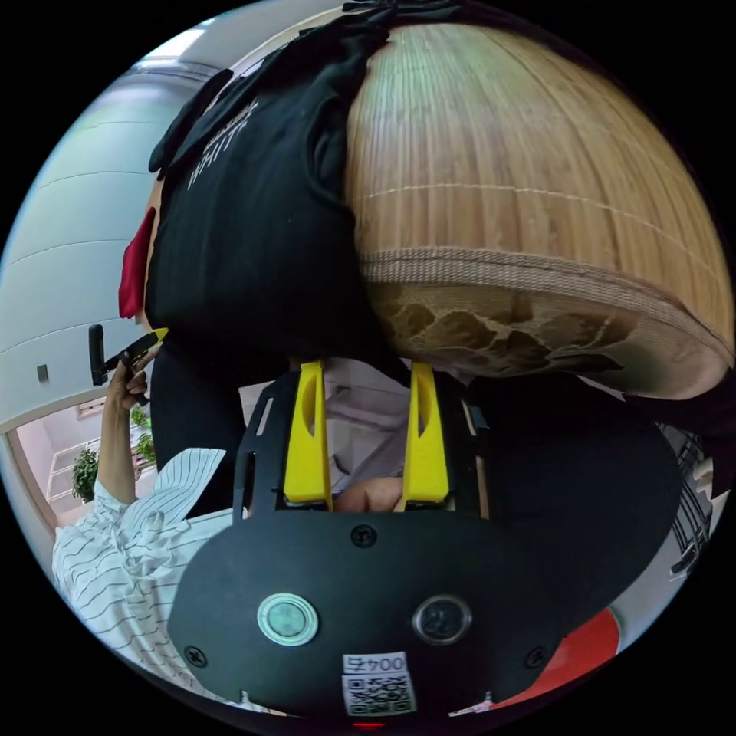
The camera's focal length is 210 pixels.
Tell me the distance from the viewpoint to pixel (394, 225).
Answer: 9.3 centimetres
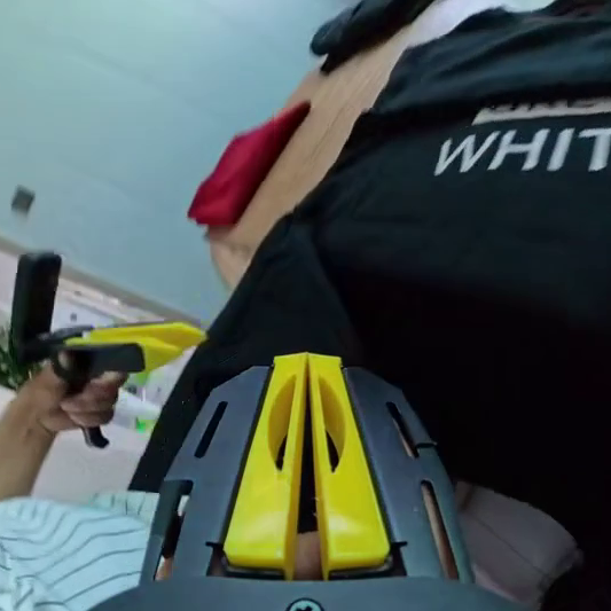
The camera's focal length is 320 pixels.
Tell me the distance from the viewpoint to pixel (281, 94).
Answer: 184.0 centimetres
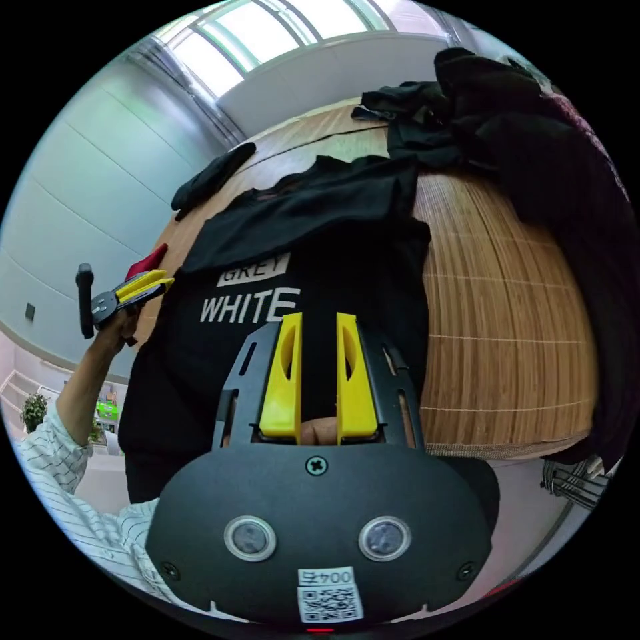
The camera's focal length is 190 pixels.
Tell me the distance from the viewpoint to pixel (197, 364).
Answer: 28.9 centimetres
